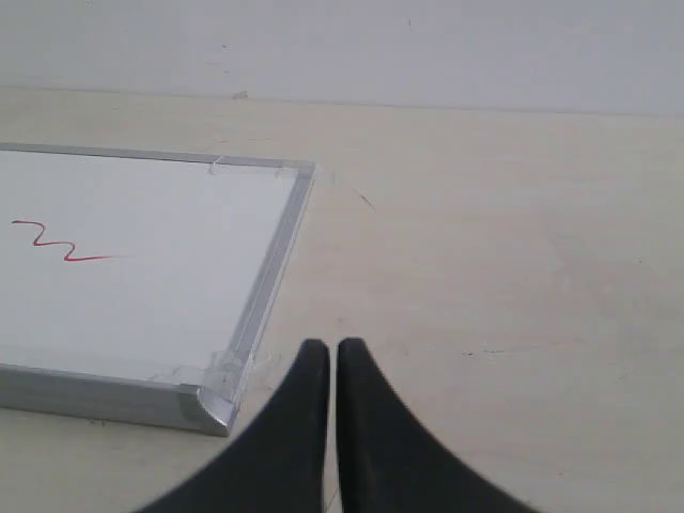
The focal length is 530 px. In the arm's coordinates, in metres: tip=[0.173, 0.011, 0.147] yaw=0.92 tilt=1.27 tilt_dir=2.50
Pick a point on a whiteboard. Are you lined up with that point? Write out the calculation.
Whiteboard: at (160, 267)
Going straight down, the gripper lands: below the image
Error right in the image: about -0.140 m
Error up in the image: about 0.234 m
Image right, in the arm's axes = (cos(yaw), sin(yaw)) = (cos(0.92), sin(0.92)) = (0.606, 0.796)
Image up, in the arm's axes = (-sin(yaw), cos(yaw)) = (-0.796, 0.606)
Move = error right * image right + error up * image up = -0.140 * (0.606, 0.796) + 0.234 * (-0.796, 0.606) = (-0.271, 0.030) m
Goal = tip + move = (0.173, 0.011) + (-0.271, 0.030) = (-0.098, 0.041) m
Distance to move = sqrt((-0.271)^2 + 0.030^2) = 0.273 m
Lined up (within 0.02 m)? 0.273 >= 0.02, so no
